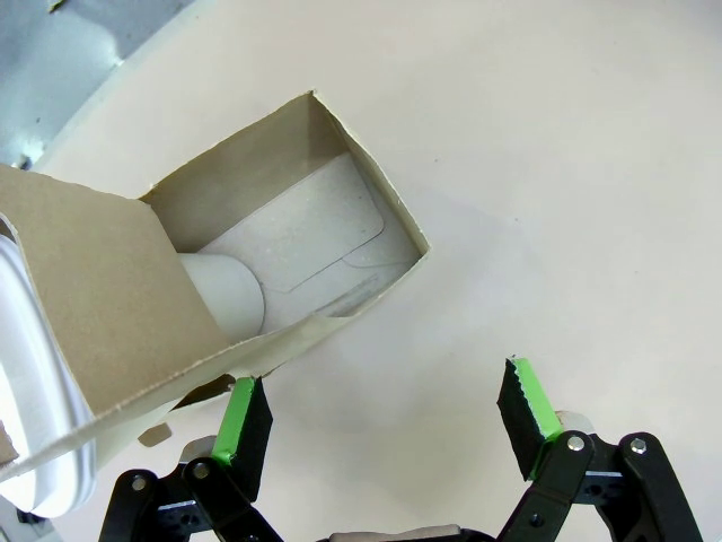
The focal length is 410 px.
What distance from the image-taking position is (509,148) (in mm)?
236

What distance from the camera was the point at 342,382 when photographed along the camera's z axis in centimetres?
24.4

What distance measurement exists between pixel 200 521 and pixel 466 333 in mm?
183

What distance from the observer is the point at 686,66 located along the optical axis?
0.710ft

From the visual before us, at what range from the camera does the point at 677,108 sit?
0.714ft

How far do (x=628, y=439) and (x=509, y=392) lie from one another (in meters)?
0.045

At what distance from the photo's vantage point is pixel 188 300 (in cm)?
15.2

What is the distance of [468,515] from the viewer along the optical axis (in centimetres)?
22.7

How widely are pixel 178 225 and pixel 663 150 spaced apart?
317 mm

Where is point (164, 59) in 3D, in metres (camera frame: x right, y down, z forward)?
(-0.163, -0.180, 0.278)

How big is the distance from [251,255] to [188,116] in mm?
121

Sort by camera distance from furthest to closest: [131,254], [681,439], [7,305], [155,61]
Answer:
[155,61] → [681,439] → [131,254] → [7,305]

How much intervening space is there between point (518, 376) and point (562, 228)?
144mm

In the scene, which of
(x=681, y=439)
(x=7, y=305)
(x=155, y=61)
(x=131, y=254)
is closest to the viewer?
(x=7, y=305)

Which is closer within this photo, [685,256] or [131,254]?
[131,254]

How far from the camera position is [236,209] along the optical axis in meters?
0.238

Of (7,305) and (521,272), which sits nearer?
(7,305)

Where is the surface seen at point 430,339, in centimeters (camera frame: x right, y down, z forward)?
(4.1, 3.7, 23.8)

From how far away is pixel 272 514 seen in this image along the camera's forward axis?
0.246 metres

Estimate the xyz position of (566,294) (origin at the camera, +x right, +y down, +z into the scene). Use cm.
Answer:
(12.5, 1.0, 22.7)

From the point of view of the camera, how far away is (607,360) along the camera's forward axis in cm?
22.0

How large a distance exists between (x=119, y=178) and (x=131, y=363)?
24.0 cm
